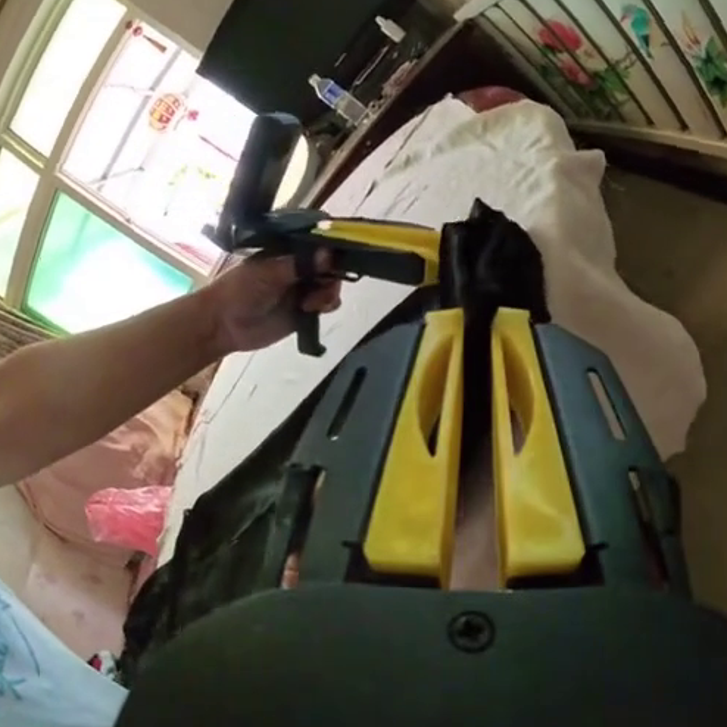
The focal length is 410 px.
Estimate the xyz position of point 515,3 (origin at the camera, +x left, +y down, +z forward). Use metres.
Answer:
(-0.339, -0.923, 0.746)

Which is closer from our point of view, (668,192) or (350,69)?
(668,192)

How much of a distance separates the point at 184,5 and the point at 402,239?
6.693ft

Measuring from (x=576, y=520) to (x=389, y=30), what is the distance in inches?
65.61

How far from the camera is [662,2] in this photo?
0.39 m

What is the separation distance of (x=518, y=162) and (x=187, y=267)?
2.22 metres

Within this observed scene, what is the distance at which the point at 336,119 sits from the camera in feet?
5.11

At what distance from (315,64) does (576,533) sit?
181.6 centimetres

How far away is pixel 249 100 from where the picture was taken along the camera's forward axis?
153.9 cm

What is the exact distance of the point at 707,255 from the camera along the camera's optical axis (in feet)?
2.85

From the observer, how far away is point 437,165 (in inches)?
20.37

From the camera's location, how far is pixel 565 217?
253mm

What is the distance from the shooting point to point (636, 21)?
48.4cm

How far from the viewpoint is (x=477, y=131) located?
1.437 ft

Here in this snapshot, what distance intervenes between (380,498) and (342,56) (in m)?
1.76

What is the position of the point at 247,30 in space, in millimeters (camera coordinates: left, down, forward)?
(542, -1278, 1298)

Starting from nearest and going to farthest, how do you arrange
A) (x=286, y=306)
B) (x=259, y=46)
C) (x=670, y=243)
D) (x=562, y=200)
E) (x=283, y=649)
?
(x=283, y=649) < (x=562, y=200) < (x=286, y=306) < (x=670, y=243) < (x=259, y=46)

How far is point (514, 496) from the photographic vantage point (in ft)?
0.22

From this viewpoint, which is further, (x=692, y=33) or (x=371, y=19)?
(x=371, y=19)

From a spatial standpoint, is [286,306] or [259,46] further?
[259,46]

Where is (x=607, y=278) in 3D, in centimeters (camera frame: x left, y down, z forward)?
(-17.2, -5.9, 25.3)

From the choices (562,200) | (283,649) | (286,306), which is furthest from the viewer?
(286,306)

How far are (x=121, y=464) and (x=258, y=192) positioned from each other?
2.28 metres
